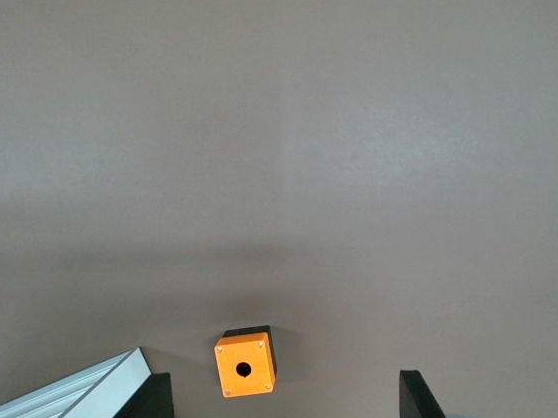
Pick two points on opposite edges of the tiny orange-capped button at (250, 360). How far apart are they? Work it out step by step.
Actual size ~ 8.2 cm
Edges: (217, 366), (274, 357)
Size in the image = sqrt((274 - 217)**2 + (366 - 357)**2) = 58 px
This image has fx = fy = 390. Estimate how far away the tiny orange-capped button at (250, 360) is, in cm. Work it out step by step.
Depth = focal length * actual size / size in the image = 390 * 8.2 / 58 = 55.1 cm
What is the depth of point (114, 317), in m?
0.61
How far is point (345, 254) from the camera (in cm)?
58.5
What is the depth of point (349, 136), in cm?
56.4
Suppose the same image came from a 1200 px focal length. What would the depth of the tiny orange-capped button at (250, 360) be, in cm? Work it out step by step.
Depth = focal length * actual size / size in the image = 1200 * 8.2 / 58 = 169.7 cm
